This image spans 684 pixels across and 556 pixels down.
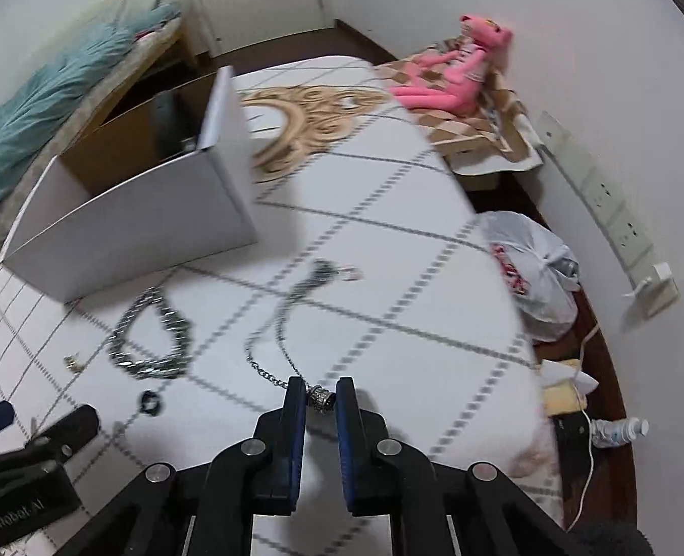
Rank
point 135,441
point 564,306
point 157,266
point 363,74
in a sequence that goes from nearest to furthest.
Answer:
point 135,441, point 157,266, point 363,74, point 564,306

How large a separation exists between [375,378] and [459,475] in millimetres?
72

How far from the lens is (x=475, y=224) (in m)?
0.17

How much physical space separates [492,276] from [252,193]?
0.502 ft

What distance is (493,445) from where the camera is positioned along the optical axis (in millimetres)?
111

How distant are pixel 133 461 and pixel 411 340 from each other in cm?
15.9

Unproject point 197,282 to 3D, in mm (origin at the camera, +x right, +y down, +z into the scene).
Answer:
(-84, 1, 168)

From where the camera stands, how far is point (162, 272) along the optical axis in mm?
175

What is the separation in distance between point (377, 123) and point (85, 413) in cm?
27.7

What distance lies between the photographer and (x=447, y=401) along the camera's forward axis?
12.4 centimetres

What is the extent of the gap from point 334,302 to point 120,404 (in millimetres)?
135

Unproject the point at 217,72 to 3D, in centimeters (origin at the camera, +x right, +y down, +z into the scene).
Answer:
(-8.6, -15.3, 17.8)

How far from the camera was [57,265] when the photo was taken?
0.14 metres

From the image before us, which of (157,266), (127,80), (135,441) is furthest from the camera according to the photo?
(127,80)

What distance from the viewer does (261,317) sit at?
0.15 meters

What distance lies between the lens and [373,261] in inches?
6.44

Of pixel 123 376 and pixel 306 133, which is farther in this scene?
pixel 306 133

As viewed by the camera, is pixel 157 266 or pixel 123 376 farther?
pixel 157 266

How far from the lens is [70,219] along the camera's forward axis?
116mm

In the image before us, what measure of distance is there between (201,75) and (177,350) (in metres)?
2.13

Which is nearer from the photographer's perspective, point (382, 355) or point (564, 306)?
point (382, 355)

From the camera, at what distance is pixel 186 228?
0.501 ft

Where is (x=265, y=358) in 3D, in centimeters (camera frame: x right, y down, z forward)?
(-3.6, 3.8, 14.1)
